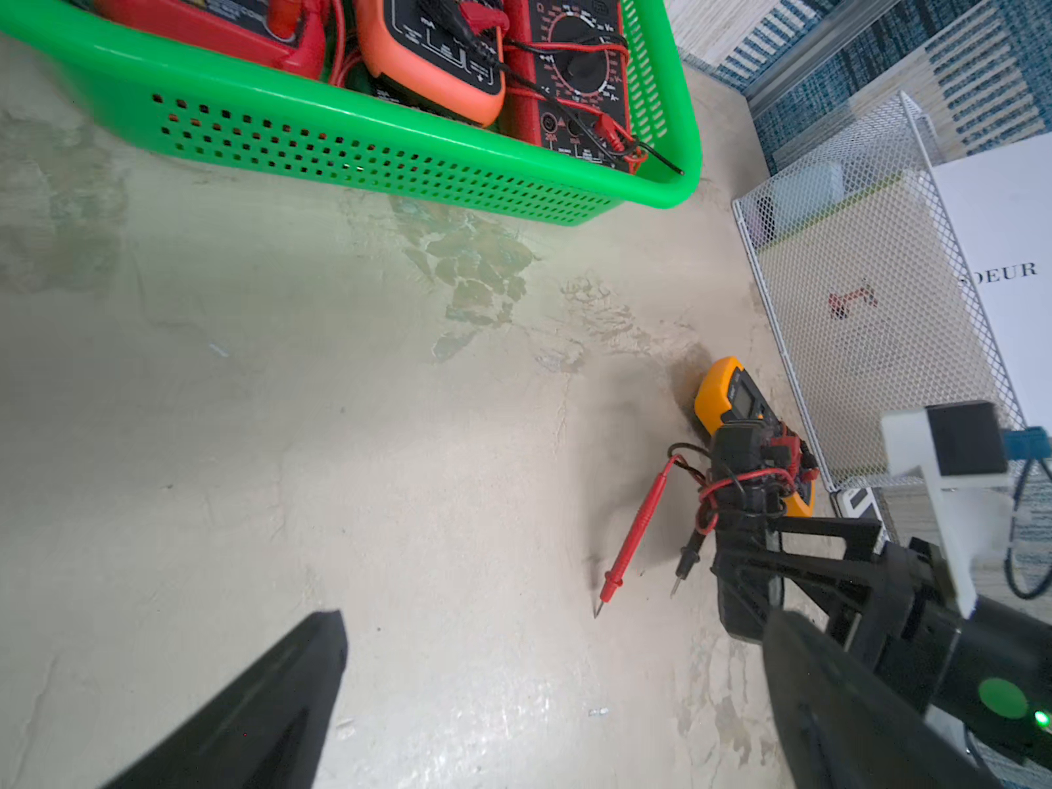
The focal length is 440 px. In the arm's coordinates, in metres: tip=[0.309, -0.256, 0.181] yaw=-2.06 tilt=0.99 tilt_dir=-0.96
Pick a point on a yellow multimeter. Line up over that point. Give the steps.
Yellow multimeter: pixel (729, 398)
Where the gripper would land: (371, 596)
Error right in the image: about 0.249 m
Error up in the image: about 0.133 m
Image right, in the arm's axes = (cos(yaw), sin(yaw)) = (cos(-2.06), sin(-2.06)) = (-0.470, -0.883)
Image up, in the arm's axes = (-sin(yaw), cos(yaw)) = (0.883, -0.470)
Move = error right * image right + error up * image up = 0.249 * (-0.470, -0.883) + 0.133 * (0.883, -0.470) = (0.000, -0.282) m
New position = tip + move = (0.309, -0.256) + (0.000, -0.282) = (0.309, -0.538) m
Length of the move = sqrt(0.000^2 + (-0.282)^2) = 0.282 m
Already lined up (within 0.02 m)? 0.282 >= 0.02, so no
